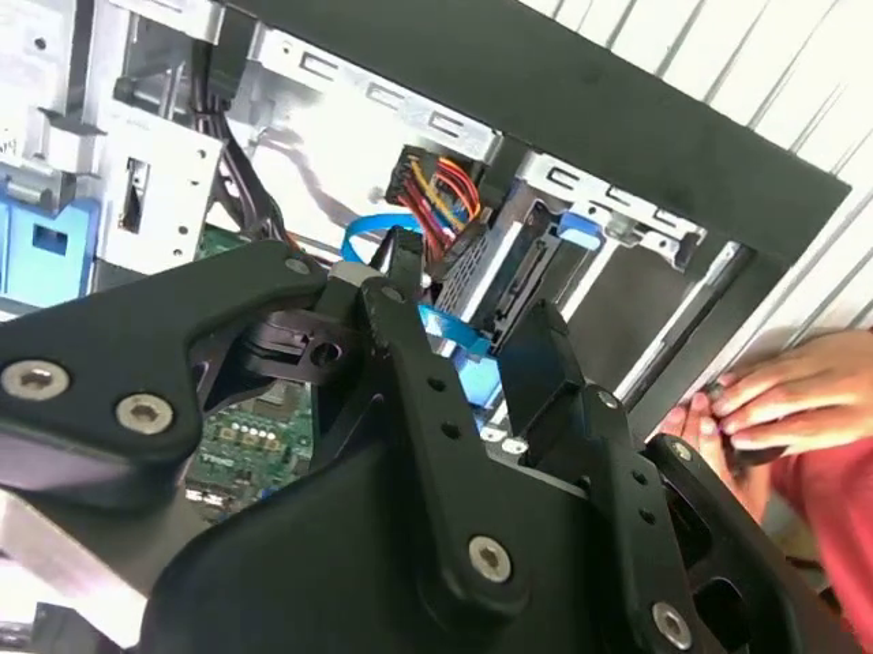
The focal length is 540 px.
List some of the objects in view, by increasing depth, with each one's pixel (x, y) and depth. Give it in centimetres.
1. blue plastic latch: [48, 258], 19.3 cm
2. blue plastic latch: [574, 228], 21.2 cm
3. black cable bundle: [257, 214], 24.5 cm
4. blue plastic latch: [480, 380], 25.2 cm
5. green circuit board: [250, 450], 45.4 cm

